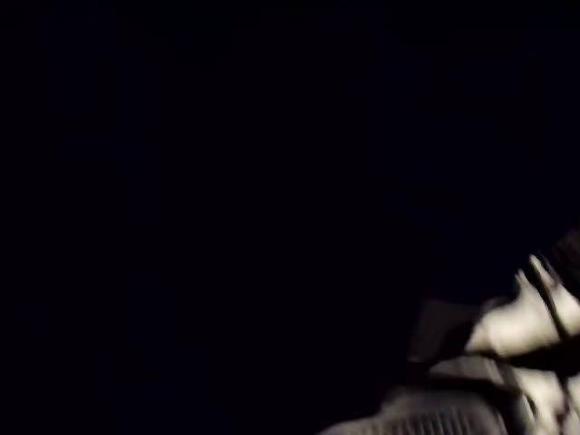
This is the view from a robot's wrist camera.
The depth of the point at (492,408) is 8 cm.
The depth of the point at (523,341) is 8 cm.
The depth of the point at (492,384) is 8 cm.
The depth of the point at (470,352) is 8 cm.
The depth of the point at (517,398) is 8 cm.
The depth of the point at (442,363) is 8 cm.
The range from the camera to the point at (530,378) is 8 cm.
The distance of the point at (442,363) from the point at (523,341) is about 2 cm.
